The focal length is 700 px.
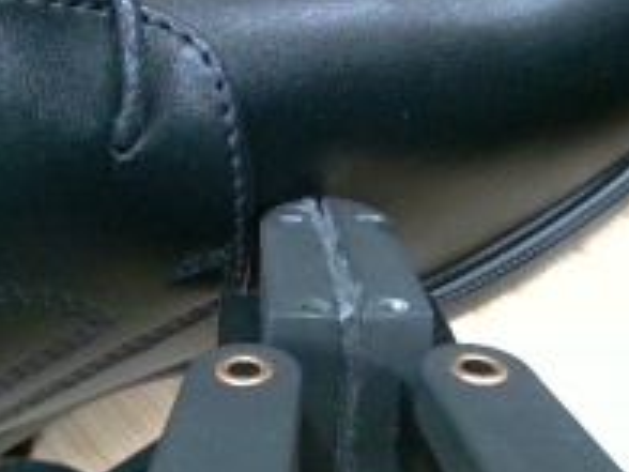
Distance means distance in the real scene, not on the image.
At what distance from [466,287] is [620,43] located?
50 millimetres

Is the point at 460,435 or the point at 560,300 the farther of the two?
the point at 560,300

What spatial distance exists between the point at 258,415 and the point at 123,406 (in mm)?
98

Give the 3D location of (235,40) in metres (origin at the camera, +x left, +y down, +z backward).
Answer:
(0.010, -0.025, -0.089)

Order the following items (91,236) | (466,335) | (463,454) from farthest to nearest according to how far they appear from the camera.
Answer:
(466,335)
(91,236)
(463,454)

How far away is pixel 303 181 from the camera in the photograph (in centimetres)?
9.8

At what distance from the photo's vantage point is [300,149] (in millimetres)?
95

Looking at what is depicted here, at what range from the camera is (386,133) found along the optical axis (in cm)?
9.8

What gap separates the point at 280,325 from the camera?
0.08m

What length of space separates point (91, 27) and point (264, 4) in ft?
0.08

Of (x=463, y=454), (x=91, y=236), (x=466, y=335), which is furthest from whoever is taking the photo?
(x=466, y=335)

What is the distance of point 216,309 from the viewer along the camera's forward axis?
0.11 m

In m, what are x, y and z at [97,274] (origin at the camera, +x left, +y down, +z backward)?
(0.028, 0.005, -0.089)

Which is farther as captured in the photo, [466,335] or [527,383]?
[466,335]

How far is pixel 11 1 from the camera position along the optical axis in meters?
0.08

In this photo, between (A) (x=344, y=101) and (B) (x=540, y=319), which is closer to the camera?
(A) (x=344, y=101)

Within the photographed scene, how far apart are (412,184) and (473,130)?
0.01 m

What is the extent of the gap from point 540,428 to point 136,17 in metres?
0.06

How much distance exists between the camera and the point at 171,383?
15.2 cm

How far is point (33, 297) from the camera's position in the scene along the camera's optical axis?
0.09 metres

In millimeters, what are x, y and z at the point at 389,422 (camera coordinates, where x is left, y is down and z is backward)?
(-8, 21, -81)

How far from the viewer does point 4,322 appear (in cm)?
8.4

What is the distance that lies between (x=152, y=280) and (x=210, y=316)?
0.052ft
